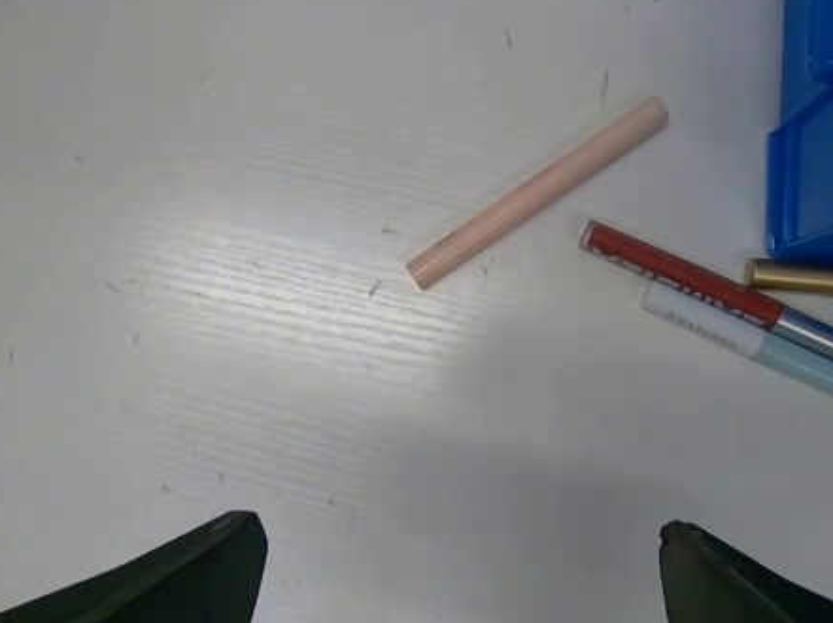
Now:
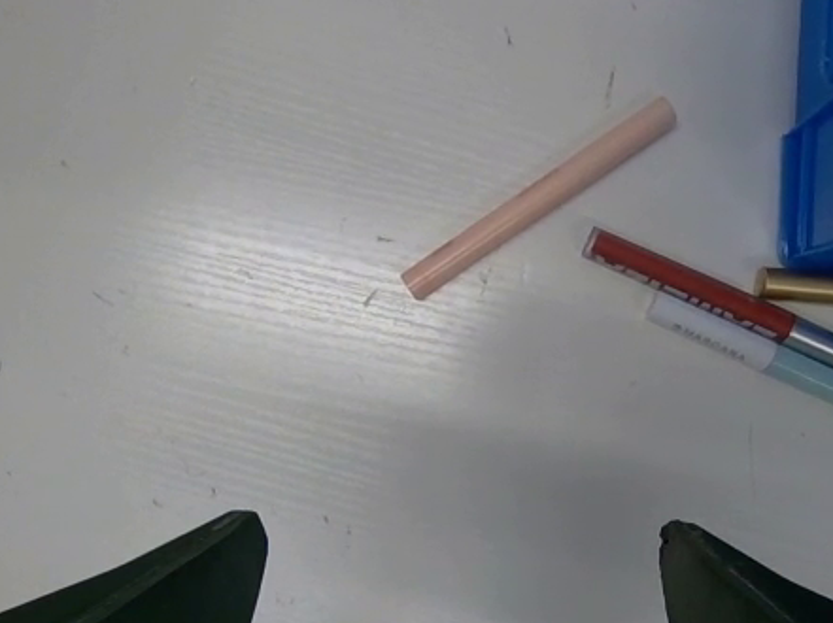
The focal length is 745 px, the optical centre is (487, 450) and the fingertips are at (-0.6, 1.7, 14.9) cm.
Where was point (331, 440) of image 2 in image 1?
[336, 426]
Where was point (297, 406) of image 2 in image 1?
[303, 393]
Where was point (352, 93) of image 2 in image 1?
[358, 90]
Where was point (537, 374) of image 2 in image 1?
[536, 362]
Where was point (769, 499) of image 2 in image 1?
[759, 483]
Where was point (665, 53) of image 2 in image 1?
[658, 54]
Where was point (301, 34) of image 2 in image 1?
[308, 34]
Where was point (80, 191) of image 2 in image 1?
[90, 184]
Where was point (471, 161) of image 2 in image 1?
[473, 156]
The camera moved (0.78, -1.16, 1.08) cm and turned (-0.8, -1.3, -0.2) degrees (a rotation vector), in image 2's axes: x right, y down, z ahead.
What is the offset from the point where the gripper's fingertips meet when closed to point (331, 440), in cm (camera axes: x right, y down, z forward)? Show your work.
In image 1: (336, 426)
Lens distortion: small
With the camera's turn undone = (336, 426) rotated by (0.8, 1.3, 0.2) degrees = (354, 415)
Shift in y = 415 - 440 = -25 px
Pixels from centre = 415 - 450 = -35 px
Depth = (focal length * move down - pixels from centre * move ahead) / shift = (745 * (-1.16) - (-35) * 1.08) / (-25) = (-864.2 - (-37.8)) / (-25) = -826.4 / (-25) = 33.1 cm
Right of the camera = (x - centre x) * depth / focal length = (331 - 487) * 33.1 / 745 = -6.9 cm
Down from the camera = (y - centre y) * depth / focal length = (440 - 450) * 33.1 / 745 = -0.4 cm
Offset = (right, down, depth) - fingertips = (-6.9, -0.4, 33.1) - (-0.6, 1.7, 14.9) = (-6.3, -2.1, 18.2) cm
Between the fingers? no
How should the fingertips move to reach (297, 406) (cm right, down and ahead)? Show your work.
In image 1: (303, 393)
Lens distortion: small
With the camera's turn undone = (303, 393) rotated by (0.8, 1.3, 0.2) degrees = (321, 382)
Shift in x = 321 - 297 = 24 px
Pixels from centre = 321 - 487 = -166 px
Depth = (focal length * move right - pixels from centre * move ahead) / shift = (745 * 0.78 - (-166) * 1.08) / 24 = (581.1 - (-179.28)) / 24 = 760.38 / 24 = 31.7 cm
Right of the camera = (x - centre x) * depth / focal length = (297 - 487) * 31.7 / 745 = -8.1 cm
Down from the camera = (y - centre y) * depth / focal length = (406 - 450) * 31.7 / 745 = -1.9 cm
Offset = (right, down, depth) - fingertips = (-8.1, -1.9, 31.7) - (-0.6, 1.7, 14.9) = (-7.5, -3.6, 16.8) cm
Between the fingers? no
